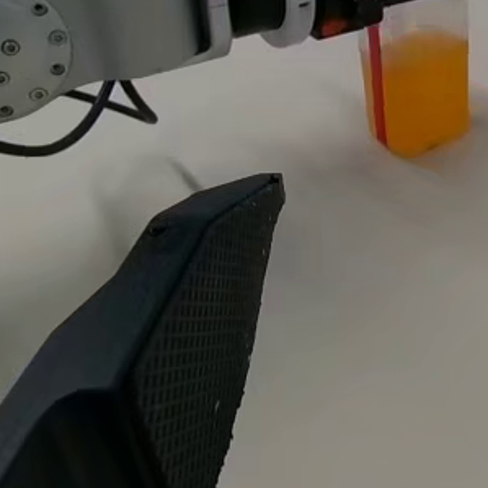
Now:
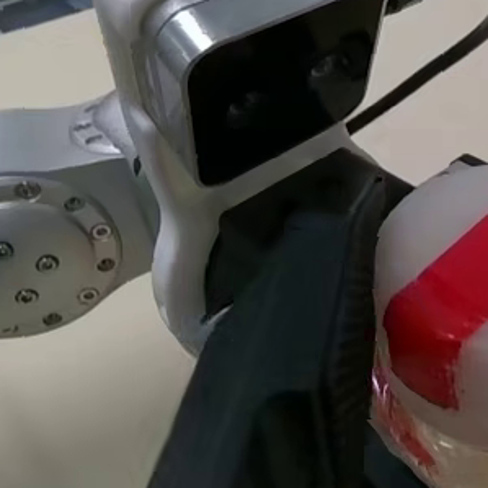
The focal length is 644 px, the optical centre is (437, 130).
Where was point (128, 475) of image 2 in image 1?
hidden
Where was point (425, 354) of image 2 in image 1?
moved
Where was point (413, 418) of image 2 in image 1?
moved
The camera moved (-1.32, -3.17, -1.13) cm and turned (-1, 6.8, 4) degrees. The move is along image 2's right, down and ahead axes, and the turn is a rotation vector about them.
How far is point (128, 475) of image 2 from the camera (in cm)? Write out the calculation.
Match in image 1: hidden, so can't triangulate
Depth ≈ 25.3 cm
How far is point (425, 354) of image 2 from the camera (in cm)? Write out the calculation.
Match in image 1: it moved, so can't triangulate
Depth ≈ 8.3 cm
